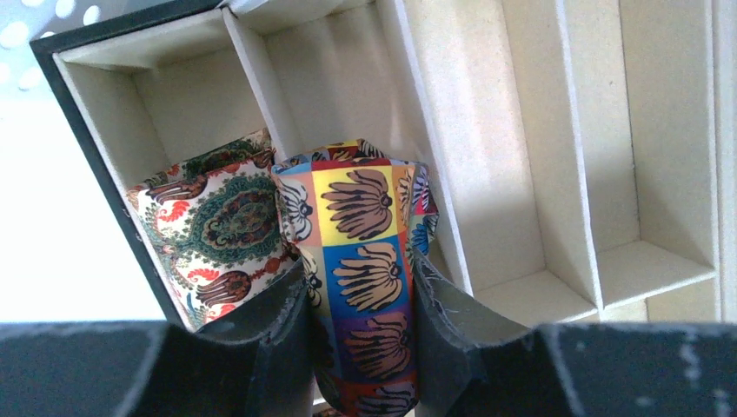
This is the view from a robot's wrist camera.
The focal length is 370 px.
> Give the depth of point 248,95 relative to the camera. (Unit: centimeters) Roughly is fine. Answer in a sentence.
In camera coordinates, point 248,95 has a depth of 18 centimeters.
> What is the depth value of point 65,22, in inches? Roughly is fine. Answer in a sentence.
In this image, the depth of point 65,22 is roughly 6 inches.
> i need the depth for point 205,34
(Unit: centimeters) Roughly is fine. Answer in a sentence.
Seen from the camera, point 205,34 lies at a depth of 15 centimeters.
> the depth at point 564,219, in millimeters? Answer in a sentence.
Point 564,219 appears at a camera distance of 187 millimeters.
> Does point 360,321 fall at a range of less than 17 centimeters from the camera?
Yes.
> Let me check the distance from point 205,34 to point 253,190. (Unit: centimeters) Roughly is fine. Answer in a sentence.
As the crow flies, point 205,34 to point 253,190 is 7 centimeters.
